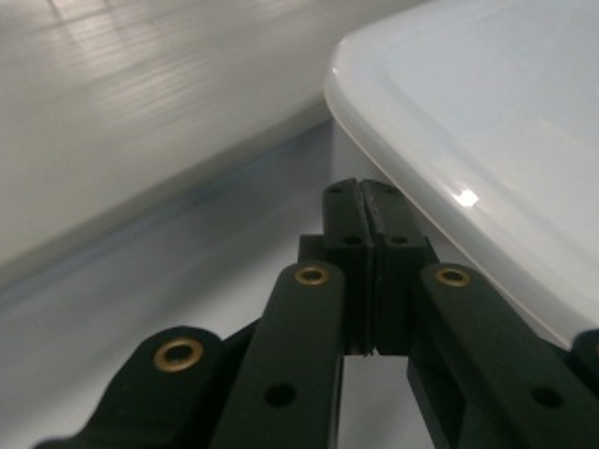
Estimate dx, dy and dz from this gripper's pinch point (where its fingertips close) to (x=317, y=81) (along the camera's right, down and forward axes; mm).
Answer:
(-5, -57, 68)

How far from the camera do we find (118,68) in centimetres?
18.3

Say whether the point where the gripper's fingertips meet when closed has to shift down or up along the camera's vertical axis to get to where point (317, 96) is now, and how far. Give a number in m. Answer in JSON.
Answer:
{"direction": "up", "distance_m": 0.049}

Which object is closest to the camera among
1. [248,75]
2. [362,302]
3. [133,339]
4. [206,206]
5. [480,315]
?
[480,315]

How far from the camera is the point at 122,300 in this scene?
0.451 ft

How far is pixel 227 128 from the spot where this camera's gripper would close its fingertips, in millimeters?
75

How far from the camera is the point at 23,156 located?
0.510 feet

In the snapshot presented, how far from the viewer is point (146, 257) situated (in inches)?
5.77

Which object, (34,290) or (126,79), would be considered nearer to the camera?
(34,290)

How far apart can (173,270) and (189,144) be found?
0.05 m

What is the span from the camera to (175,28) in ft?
0.66

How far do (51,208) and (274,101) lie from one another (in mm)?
89

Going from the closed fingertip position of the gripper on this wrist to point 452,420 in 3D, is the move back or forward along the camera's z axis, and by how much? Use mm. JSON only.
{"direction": "back", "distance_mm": 41}

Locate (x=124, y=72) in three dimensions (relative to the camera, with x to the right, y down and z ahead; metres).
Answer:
(-0.075, -0.066, 0.182)

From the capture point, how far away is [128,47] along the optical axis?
0.19 metres

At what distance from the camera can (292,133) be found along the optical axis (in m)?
0.17

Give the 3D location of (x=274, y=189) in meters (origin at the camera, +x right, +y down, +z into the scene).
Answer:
(-0.010, -0.014, 0.163)

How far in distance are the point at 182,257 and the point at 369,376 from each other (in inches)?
2.97

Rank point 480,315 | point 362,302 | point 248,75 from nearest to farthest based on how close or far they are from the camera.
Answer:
point 480,315, point 362,302, point 248,75

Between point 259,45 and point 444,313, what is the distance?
16.6cm

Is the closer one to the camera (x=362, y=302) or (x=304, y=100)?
(x=362, y=302)

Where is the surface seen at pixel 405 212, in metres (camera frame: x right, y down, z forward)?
(0.026, -0.003, 0.097)

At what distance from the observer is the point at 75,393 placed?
121 mm

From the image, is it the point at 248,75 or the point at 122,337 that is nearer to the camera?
the point at 122,337

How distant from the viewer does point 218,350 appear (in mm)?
63

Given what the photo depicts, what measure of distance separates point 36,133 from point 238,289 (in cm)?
10.0
